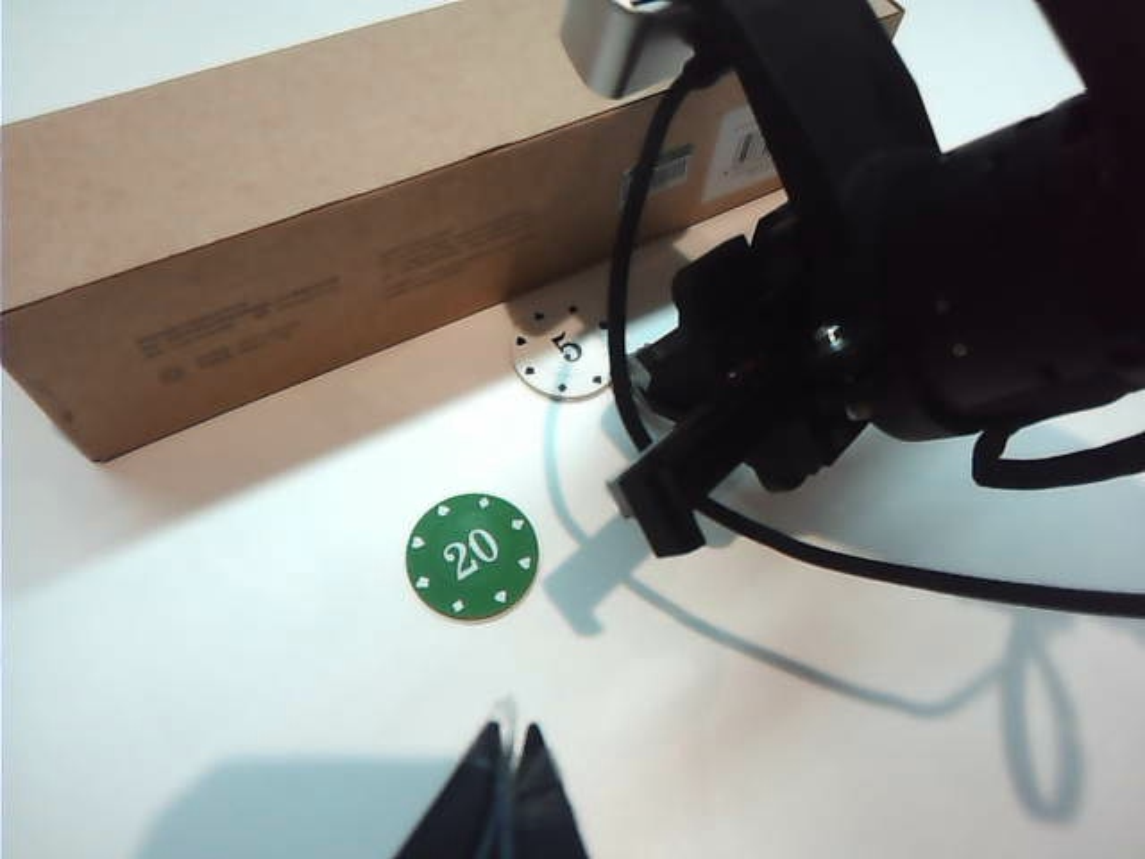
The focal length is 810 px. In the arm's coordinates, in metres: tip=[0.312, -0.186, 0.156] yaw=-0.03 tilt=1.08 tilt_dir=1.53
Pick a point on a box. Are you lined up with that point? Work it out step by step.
Box: at (271, 231)
Spot straight below the gripper: below the image
Gap right in the image ≈ -0.073 m
Gap up in the image ≈ 0.136 m
Image right, in the arm's axes = (cos(yaw), sin(yaw)) = (cos(-0.03), sin(-0.03)) = (1.000, -0.030)
Image up, in the arm's axes = (-sin(yaw), cos(yaw)) = (0.030, 1.000)
Move = gap right × image right + gap up × image up = -0.073 × (1.000, -0.030) + 0.136 × (0.030, 1.000) = (-0.069, 0.138) m
Target = tip + move = (0.312, -0.186) + (-0.069, 0.138) = (0.243, -0.048) m
Distance to move = √((-0.069)² + 0.138²) = 0.154 m
Lined up (within 0.02 m)? 0.154 ≥ 0.02, so no
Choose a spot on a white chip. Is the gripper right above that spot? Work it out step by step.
White chip: at (564, 349)
Spot straight below the gripper: below the image
Gap right in the image ≈ 0.003 m
Gap up in the image ≈ 0.155 m
Image right, in the arm's axes = (cos(yaw), sin(yaw)) = (cos(-0.03), sin(-0.03)) = (1.000, -0.030)
Image up, in the arm's axes = (-sin(yaw), cos(yaw)) = (0.030, 1.000)
Move = gap right × image right + gap up × image up = 0.003 × (1.000, -0.030) + 0.155 × (0.030, 1.000) = (0.008, 0.155) m
Target = tip + move = (0.312, -0.186) + (0.008, 0.155) = (0.320, -0.031) m
Distance to move = √(0.008² + 0.155²) = 0.155 m
Lined up (within 0.02 m)? 0.155 ≥ 0.02, so no
